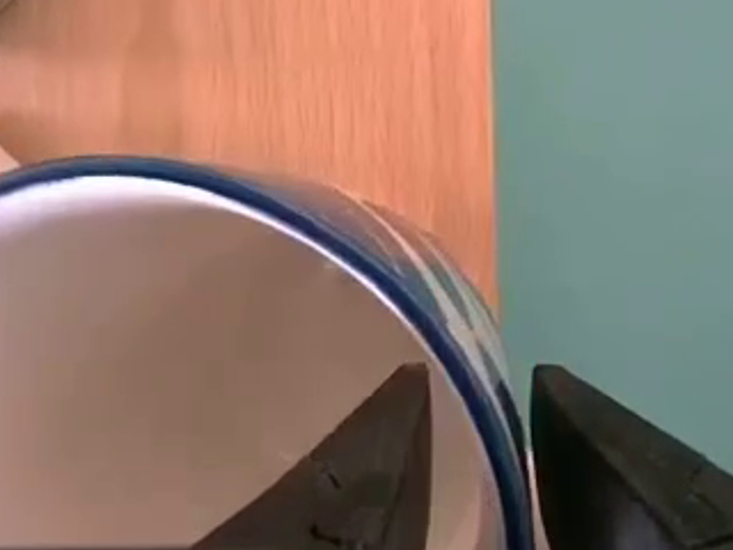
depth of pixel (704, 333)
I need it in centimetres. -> About 30.2 centimetres.
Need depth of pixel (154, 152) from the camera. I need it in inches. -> Somewhere near 7.5 inches.
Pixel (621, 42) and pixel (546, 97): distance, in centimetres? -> Estimated: 3.7 centimetres.
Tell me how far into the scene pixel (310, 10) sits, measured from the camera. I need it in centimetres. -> Looks like 17.7 centimetres.
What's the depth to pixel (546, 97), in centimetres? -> Its depth is about 30.4 centimetres.
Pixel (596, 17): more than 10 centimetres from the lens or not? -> yes
